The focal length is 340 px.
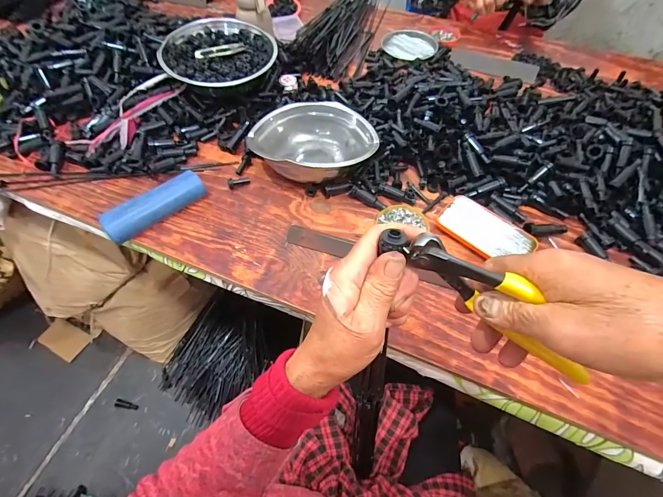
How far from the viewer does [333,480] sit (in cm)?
45.3

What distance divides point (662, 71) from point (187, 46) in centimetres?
111.9

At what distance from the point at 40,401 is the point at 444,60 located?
5.110ft

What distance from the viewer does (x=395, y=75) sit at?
767 millimetres

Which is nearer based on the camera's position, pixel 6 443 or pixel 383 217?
pixel 383 217

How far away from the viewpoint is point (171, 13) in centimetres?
95.2

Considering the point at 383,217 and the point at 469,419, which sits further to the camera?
the point at 469,419

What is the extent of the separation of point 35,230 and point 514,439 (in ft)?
4.600

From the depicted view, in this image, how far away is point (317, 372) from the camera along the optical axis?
256 millimetres

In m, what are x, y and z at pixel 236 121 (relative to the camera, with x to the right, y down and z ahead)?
(-0.189, -0.254, 0.682)

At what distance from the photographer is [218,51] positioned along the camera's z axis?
0.725m

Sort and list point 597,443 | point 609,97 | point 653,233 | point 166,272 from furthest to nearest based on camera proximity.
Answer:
point 166,272
point 609,97
point 653,233
point 597,443

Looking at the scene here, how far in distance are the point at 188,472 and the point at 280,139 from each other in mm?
524

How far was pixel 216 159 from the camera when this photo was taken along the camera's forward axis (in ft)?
2.138

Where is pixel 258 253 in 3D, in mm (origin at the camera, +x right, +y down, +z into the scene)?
(-114, 8, 536)

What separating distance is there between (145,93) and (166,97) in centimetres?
4.6

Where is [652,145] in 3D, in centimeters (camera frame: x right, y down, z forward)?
(56.8, -18.2, 60.1)

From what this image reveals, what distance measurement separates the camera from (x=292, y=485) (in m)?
0.455

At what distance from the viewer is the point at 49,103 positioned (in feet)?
2.237

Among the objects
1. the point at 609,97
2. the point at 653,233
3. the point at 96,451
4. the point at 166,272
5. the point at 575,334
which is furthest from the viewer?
the point at 96,451

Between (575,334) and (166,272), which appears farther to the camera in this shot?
(166,272)

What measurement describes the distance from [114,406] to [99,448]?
117 mm

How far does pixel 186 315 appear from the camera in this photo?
1076 millimetres
